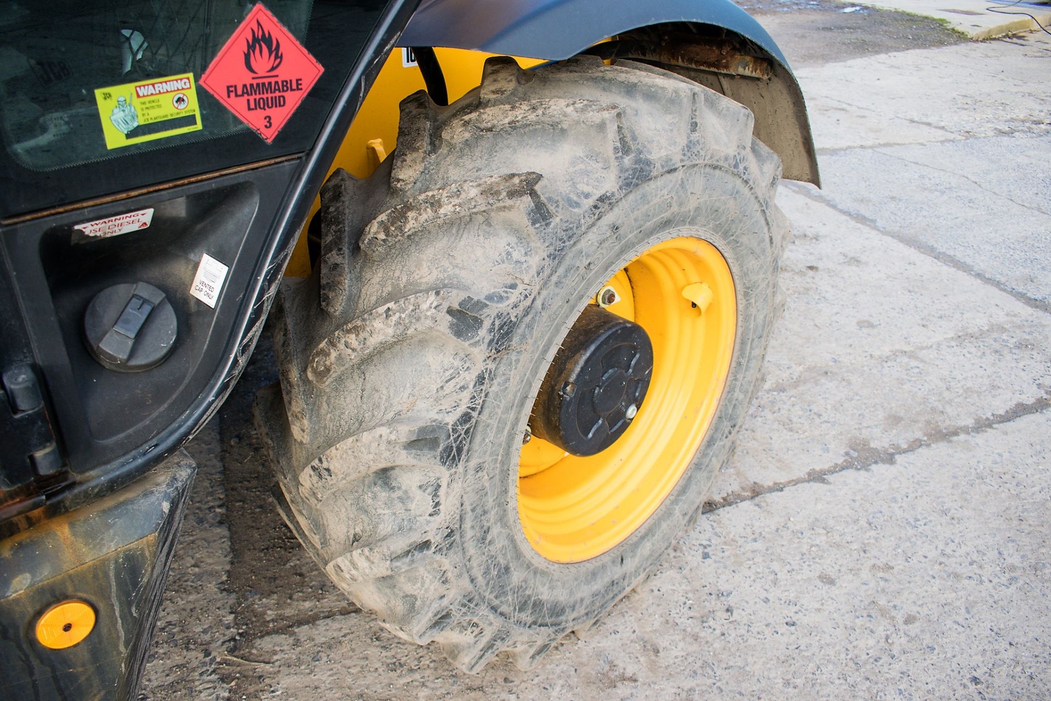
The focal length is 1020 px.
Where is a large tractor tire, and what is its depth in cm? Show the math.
Location: (525, 352)
Opposite edges: (382, 621), (673, 75)
Span in the image = sqrt((673 - 382)^2 + (621 - 75)^2) = 619 px
Physical span: about 96.0 cm
Depth = focal length * physical span / span in the image = 1020 * 96.0 / 619 = 158.2 cm
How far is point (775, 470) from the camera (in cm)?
248.7
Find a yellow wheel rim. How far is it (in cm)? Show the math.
Location: (663, 419)
Opposite edges: (559, 561), (717, 249)
Span in the image = sqrt((717 - 559)^2 + (561 - 249)^2) = 350 px
Physical span: about 70.0 cm
Depth = focal length * physical span / span in the image = 1020 * 70.0 / 350 = 204.0 cm
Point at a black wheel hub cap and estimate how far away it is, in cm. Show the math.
Location: (594, 384)
Opposite edges: (561, 448), (627, 320)
Span in the image = sqrt((627 - 561)^2 + (448 - 320)^2) = 144 px
Physical span: about 25.5 cm
Depth = focal length * physical span / span in the image = 1020 * 25.5 / 144 = 180.6 cm
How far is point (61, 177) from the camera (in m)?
1.140
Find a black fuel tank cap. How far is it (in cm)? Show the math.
Location: (131, 327)
Opposite edges: (84, 332), (178, 322)
Span in the image = sqrt((178 - 84)^2 + (332 - 322)^2) = 95 px
Physical span: about 11.5 cm
Depth = focal length * physical span / span in the image = 1020 * 11.5 / 95 = 123.5 cm
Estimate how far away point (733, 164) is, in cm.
174.3
